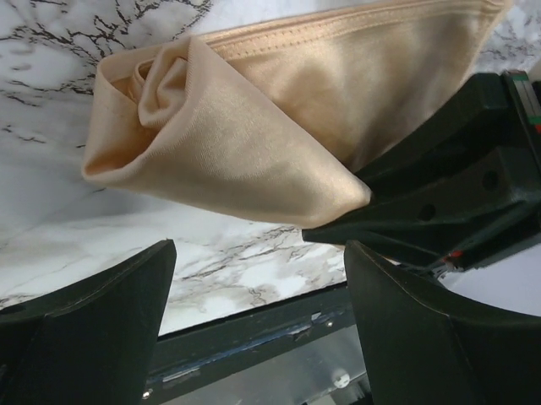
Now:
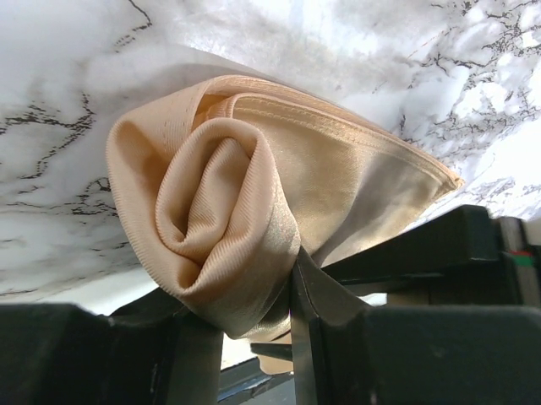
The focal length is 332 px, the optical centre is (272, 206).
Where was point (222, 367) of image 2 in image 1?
[272, 299]
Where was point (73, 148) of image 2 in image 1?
[196, 28]
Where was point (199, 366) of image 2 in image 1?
on the gripper
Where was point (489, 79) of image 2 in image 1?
out of view
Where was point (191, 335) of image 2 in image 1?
on the gripper
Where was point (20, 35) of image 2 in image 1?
out of view
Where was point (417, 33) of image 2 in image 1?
out of view
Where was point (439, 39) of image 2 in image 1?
out of view
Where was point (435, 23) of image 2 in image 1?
out of view
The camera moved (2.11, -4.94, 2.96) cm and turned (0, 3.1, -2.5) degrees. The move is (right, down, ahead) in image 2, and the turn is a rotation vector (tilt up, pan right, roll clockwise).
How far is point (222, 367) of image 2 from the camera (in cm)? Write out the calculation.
Match in image 1: (272, 299)
Lens distortion: small
With the camera's turn undone = (272, 299) rotated by (0, -3.1, 2.5) degrees = (250, 299)
Parallax in y = 299 - 367 = -68 px
Pixels from centre = 299 - 206 = 93 px
Depth = (focal length · move down - pixels from centre · move ahead) / parallax = (332 · (-4.94) - 93 · 2.96) / (-68) = (-1640.08 - 275.28) / (-68) = -1915.36 / (-68) = 28.2 cm
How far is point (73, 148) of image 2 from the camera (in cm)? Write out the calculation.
Match in image 1: (196, 28)
Lens distortion: small
With the camera's turn undone = (196, 28) rotated by (0, -3.1, 2.5) degrees = (185, 22)
Parallax in y = 22 - 148 = -126 px
Pixels from centre = 22 - 206 = -184 px
Depth = (focal length · move down - pixels from centre · move ahead) / parallax = (332 · (-4.94) - (-184) · 2.96) / (-126) = (-1640.08 - (-544.64)) / (-126) = -1095.44 / (-126) = 8.7 cm
